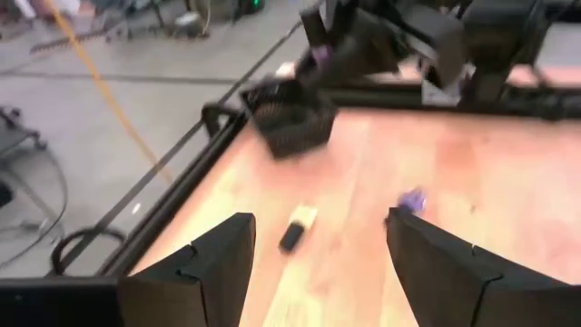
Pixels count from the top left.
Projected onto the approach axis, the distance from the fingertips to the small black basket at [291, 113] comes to 40.0 cm.
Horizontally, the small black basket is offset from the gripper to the left.
